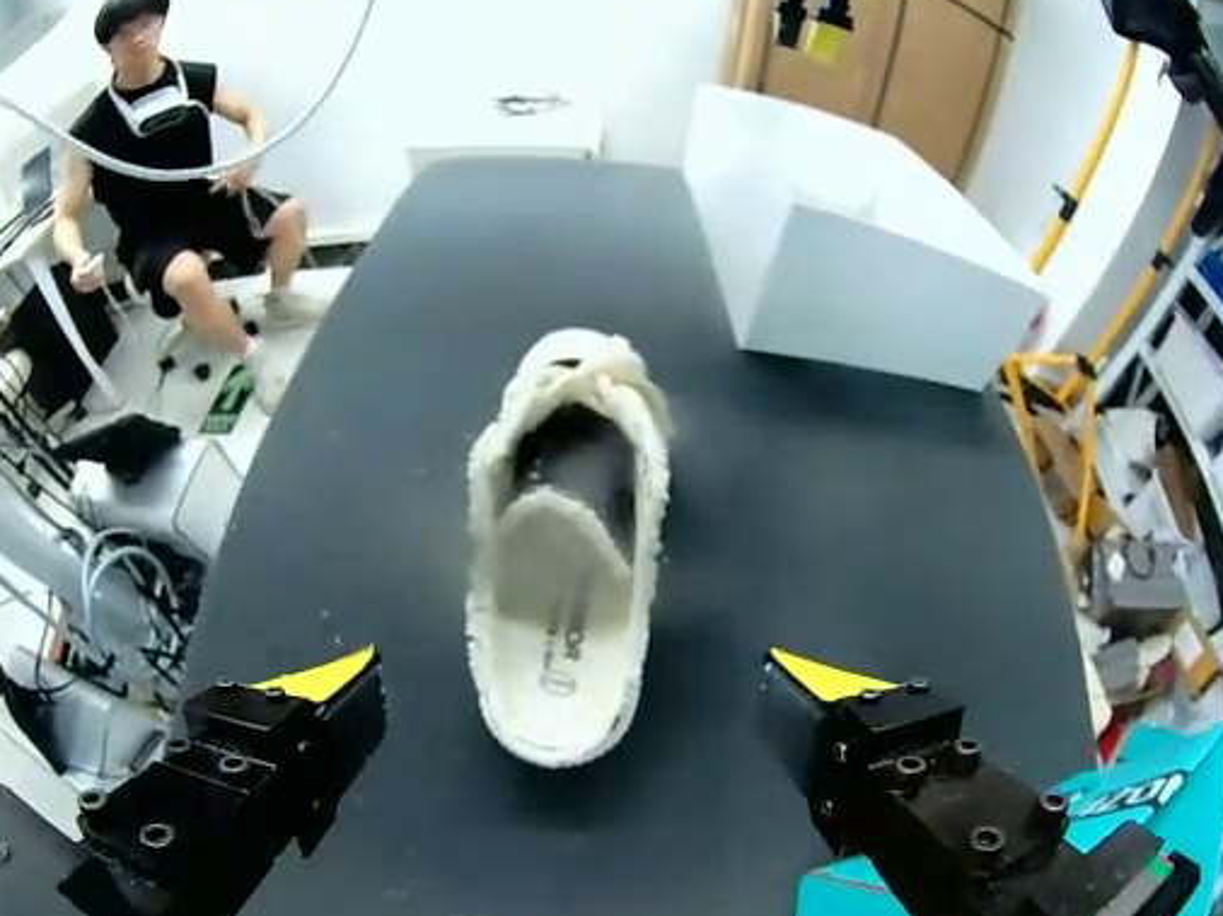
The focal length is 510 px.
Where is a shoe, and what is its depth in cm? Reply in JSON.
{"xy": [566, 470], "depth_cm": 24.0}
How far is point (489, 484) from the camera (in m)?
0.203
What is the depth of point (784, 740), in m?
0.087
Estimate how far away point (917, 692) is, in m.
0.070
